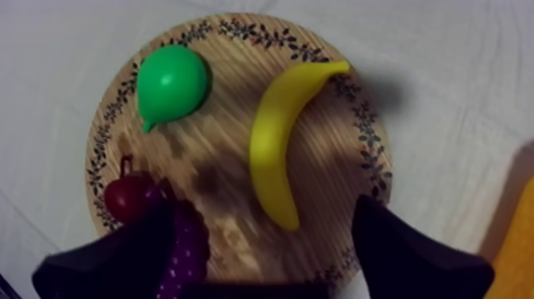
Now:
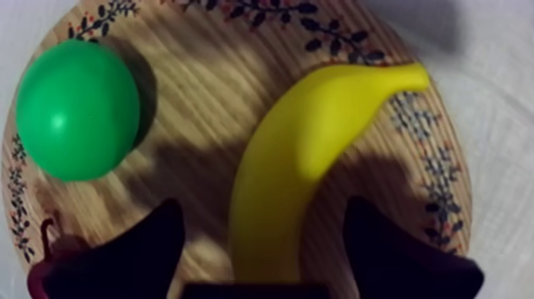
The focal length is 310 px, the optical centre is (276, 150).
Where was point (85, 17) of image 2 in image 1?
[172, 38]
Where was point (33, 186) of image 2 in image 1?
[117, 137]
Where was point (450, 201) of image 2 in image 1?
[373, 134]
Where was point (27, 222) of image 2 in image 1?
[104, 163]
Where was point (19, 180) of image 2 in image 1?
[106, 133]
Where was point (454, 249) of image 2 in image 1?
[381, 165]
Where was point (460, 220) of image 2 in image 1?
[381, 146]
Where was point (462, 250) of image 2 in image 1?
[387, 167]
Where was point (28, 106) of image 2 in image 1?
[153, 68]
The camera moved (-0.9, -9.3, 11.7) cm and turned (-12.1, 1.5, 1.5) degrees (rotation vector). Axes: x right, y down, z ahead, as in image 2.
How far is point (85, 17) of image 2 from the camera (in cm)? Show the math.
Same point in image 1: (172, 38)
Lens distortion: too large to triangulate
Estimated depth ≈ 13.7 cm
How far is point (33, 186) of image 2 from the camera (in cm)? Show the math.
Same point in image 1: (117, 137)
Lens distortion: too large to triangulate
Estimated depth ≈ 16.1 cm
